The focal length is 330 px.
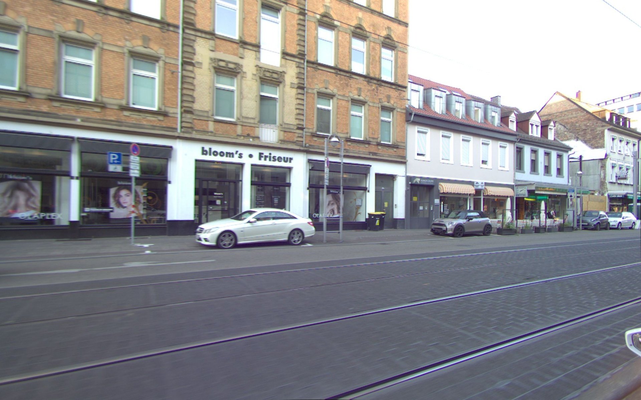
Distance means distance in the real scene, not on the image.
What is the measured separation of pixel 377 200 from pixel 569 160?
106ft

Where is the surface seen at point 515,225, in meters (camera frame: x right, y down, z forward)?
(13.04, 1.49, 22.28)

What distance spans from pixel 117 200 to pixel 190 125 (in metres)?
4.32

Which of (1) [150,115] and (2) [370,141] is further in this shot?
(2) [370,141]

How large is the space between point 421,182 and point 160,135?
631 inches

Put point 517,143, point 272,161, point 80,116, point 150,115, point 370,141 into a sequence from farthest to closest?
1. point 517,143
2. point 370,141
3. point 272,161
4. point 150,115
5. point 80,116

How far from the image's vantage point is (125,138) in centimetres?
1363

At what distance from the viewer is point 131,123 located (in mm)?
13695

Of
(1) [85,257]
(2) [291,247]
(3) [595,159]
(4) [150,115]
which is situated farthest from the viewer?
(3) [595,159]

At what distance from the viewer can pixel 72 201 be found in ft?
41.8

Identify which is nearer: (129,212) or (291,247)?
(291,247)

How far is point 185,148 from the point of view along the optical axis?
14606 millimetres

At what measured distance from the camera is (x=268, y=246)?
12.0 metres

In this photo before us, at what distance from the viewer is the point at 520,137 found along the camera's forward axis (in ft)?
91.2

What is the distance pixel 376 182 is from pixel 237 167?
8791 mm

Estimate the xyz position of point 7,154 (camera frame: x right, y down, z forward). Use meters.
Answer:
(-12.82, -1.89, 13.36)

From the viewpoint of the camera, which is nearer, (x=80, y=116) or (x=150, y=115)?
(x=80, y=116)

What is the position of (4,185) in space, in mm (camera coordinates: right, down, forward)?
(-11787, -604, 12180)

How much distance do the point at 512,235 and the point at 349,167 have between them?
32.2 feet

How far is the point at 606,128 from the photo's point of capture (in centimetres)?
3728

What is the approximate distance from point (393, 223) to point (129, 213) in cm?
1482

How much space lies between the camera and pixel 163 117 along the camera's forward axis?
14.4m

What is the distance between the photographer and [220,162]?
1627 cm
